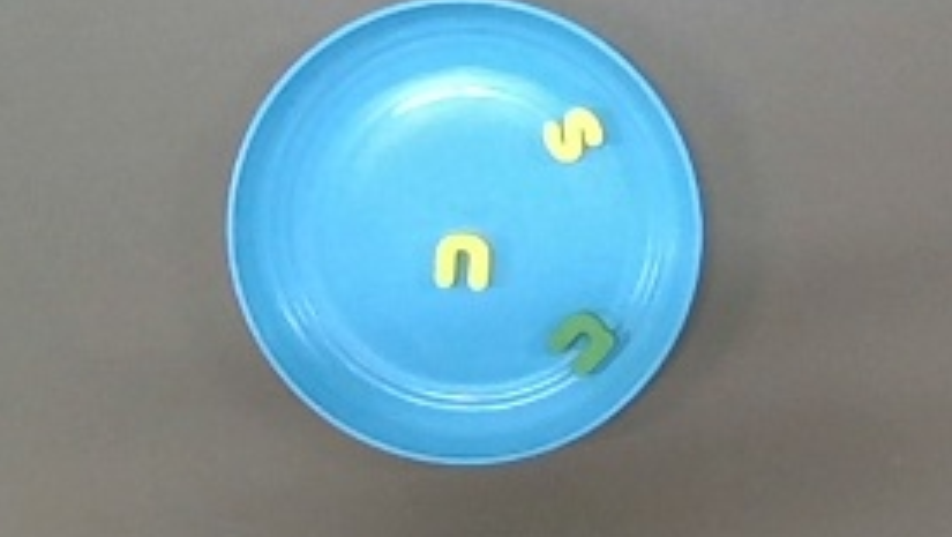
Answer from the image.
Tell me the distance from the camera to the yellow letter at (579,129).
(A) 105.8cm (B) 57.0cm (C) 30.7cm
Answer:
B
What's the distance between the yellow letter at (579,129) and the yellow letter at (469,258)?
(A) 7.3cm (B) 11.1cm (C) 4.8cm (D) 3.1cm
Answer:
A
